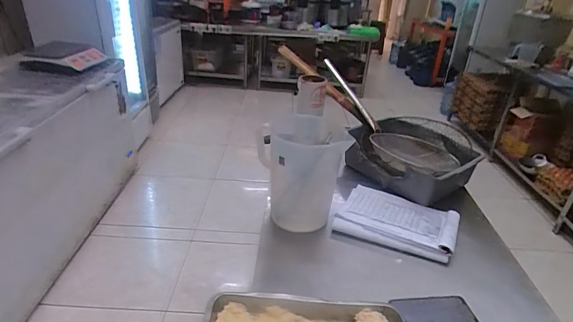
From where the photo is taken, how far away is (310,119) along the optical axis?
3.860 feet

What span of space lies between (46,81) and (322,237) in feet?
6.863

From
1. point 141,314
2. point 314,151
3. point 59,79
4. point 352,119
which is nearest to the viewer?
point 314,151

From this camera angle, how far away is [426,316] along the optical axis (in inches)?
30.49

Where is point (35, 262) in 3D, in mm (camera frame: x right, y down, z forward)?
(-1140, 461, 1671)

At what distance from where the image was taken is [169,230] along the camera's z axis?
2.453 metres

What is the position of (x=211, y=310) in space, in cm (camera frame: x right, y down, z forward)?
(-14.5, 28.9, 71.4)

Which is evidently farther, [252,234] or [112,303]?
[252,234]

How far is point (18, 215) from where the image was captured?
1572 millimetres

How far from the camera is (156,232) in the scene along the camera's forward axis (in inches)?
96.89

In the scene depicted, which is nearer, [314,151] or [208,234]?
[314,151]

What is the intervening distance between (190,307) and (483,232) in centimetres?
139.2

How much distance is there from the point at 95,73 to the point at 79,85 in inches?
5.66

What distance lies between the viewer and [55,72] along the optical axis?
2296mm

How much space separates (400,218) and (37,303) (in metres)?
1.785

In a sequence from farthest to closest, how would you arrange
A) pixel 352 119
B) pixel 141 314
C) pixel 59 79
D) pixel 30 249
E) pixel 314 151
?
pixel 59 79 → pixel 141 314 → pixel 30 249 → pixel 352 119 → pixel 314 151

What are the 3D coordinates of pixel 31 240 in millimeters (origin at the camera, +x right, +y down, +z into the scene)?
(-1138, 353, 1644)

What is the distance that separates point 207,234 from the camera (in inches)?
94.76

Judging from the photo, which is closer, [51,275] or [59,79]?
[51,275]

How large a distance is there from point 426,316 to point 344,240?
0.949 ft

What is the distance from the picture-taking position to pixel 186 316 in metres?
1.776

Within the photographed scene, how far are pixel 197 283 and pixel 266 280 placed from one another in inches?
47.82

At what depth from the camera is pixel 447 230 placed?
1030mm
